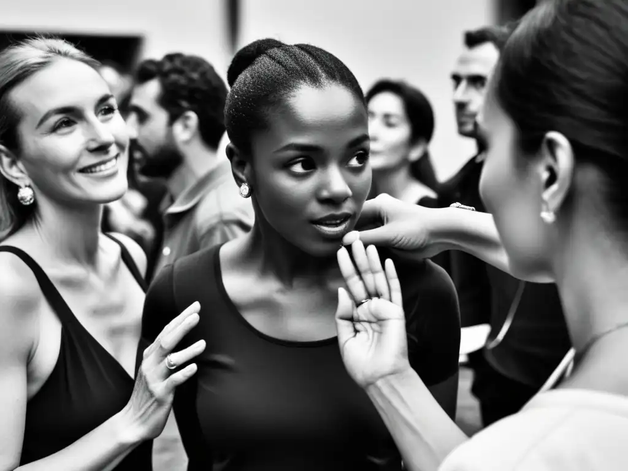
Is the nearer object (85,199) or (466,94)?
(85,199)

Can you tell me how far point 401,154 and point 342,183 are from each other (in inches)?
104

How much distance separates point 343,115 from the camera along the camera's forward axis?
1307 millimetres

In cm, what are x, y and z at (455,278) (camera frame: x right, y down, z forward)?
(59, 18, 314)

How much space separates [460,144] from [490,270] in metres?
3.79

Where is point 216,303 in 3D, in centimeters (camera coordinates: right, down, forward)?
(-19, 13, 146)

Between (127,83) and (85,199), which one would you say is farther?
(127,83)

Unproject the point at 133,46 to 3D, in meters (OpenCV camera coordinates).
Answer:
(-1.50, -1.57, 6.24)

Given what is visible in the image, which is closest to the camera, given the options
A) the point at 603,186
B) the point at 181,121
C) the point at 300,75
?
the point at 603,186

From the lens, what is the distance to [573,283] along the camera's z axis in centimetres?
99

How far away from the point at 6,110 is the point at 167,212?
1100 mm

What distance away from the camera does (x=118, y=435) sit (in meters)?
1.45

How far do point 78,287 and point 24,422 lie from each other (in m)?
0.32

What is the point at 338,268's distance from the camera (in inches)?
58.7

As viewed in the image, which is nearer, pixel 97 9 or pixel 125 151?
pixel 125 151

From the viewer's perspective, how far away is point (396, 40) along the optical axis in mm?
6586

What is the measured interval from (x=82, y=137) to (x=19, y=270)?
0.32m

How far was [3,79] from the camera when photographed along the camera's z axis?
5.27ft

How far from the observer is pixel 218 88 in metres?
3.01

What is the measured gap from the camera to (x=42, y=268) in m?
1.60

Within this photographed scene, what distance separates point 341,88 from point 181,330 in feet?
1.73

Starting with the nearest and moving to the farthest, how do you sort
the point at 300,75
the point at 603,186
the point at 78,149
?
the point at 603,186 → the point at 300,75 → the point at 78,149

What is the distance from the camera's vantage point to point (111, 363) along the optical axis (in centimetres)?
164
